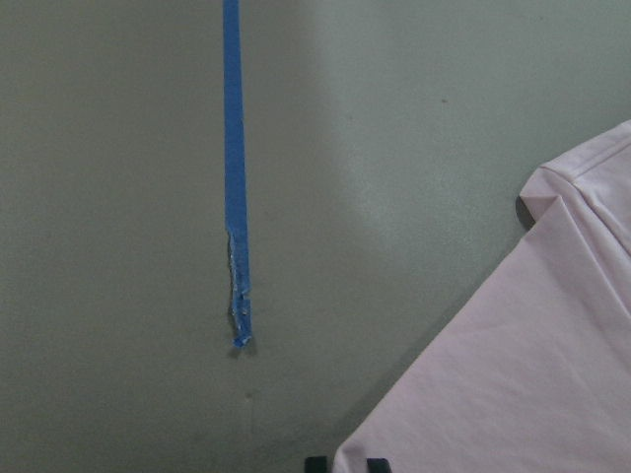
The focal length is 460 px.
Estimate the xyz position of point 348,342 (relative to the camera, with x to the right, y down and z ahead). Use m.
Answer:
(0.013, 0.042, 0.186)

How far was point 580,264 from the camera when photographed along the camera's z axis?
8.40 inches

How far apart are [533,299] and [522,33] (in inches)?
7.88

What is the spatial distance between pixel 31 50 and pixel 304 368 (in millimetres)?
232

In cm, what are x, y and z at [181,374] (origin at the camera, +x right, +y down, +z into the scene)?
(-5.1, 5.1, 17.3)

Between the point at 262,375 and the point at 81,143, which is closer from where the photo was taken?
the point at 262,375

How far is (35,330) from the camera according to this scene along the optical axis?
177 mm

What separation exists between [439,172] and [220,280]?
4.89 inches

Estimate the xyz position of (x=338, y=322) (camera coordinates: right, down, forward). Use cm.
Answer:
(0.9, 3.5, 19.0)

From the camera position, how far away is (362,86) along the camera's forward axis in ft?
0.87

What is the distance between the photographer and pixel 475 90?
274mm

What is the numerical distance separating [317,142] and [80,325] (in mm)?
140

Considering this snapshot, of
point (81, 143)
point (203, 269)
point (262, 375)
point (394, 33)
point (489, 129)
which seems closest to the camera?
point (262, 375)

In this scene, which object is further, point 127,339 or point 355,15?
point 355,15

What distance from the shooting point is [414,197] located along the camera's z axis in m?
0.23

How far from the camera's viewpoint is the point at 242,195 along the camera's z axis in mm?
218

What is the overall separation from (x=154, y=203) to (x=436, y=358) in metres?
0.14

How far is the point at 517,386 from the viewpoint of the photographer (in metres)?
0.18

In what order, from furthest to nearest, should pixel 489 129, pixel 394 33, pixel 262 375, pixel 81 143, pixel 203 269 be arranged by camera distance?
pixel 394 33
pixel 489 129
pixel 81 143
pixel 203 269
pixel 262 375

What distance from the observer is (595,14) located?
32.9 cm

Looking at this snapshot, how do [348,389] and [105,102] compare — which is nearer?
[348,389]

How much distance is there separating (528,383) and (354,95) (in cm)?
17.2

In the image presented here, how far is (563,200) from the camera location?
231 mm
